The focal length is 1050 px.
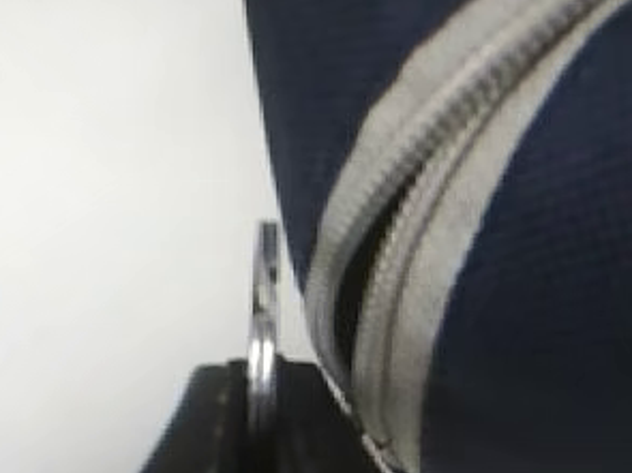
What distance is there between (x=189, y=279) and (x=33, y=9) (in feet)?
0.510

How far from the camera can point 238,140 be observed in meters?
0.362

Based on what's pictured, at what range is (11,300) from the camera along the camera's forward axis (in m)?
0.355

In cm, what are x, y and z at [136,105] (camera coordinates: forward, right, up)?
(38.2, -6.6, 4.8)

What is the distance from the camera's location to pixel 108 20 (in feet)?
1.341

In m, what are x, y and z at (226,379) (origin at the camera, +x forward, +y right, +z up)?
(0.110, -0.009, -0.015)

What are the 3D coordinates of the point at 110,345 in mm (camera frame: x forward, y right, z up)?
(335, -66, -35)

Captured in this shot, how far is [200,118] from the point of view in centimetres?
37.1

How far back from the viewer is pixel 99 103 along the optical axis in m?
0.388

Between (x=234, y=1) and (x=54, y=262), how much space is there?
121 mm

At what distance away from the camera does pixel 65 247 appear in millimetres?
360

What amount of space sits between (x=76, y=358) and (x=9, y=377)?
0.078ft

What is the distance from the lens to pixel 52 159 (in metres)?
0.381

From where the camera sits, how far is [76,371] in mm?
334

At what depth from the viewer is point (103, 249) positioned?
354 mm
